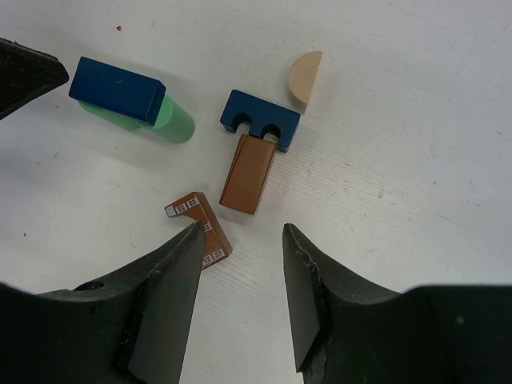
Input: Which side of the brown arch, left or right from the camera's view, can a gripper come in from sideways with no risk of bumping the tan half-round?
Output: left
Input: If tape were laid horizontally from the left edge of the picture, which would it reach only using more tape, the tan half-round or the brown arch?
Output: the tan half-round
